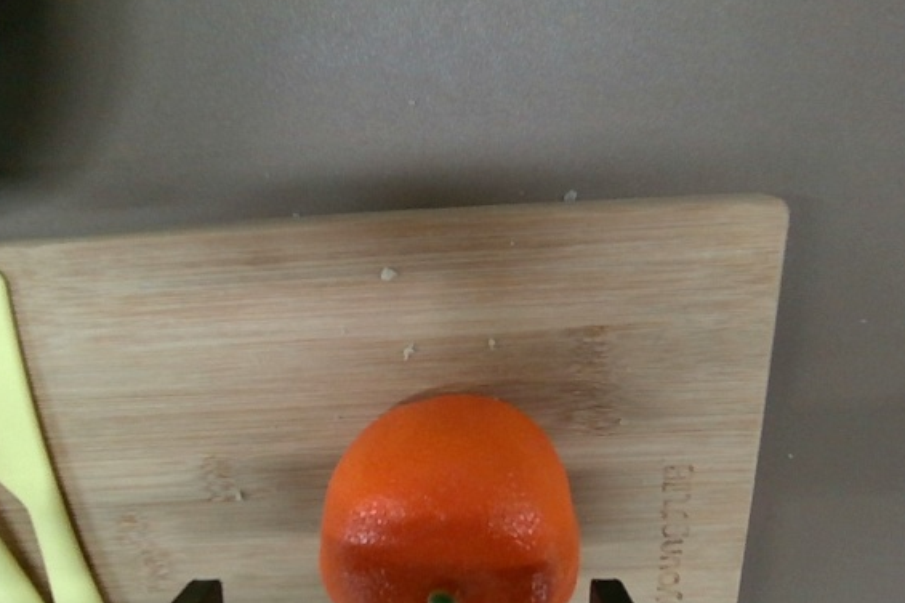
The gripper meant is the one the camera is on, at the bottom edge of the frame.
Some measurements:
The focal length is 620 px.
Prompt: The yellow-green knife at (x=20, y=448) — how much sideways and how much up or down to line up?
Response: 5.1 inches left and 1.2 inches up should do it.

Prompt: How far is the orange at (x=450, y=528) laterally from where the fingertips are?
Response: 0.4 inches right to line up with the orange at (x=450, y=528).

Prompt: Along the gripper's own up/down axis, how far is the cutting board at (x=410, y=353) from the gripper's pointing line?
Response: Nudge it 2.4 inches up.

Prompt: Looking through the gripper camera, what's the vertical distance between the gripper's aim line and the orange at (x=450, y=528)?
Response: Moving 0.9 inches up aligns it.

